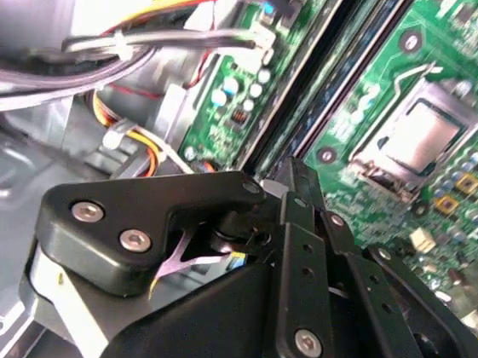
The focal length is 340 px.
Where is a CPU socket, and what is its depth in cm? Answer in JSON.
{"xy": [430, 123], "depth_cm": 18.7}
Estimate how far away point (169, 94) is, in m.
0.198
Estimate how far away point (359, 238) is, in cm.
24.0
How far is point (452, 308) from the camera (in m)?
0.254
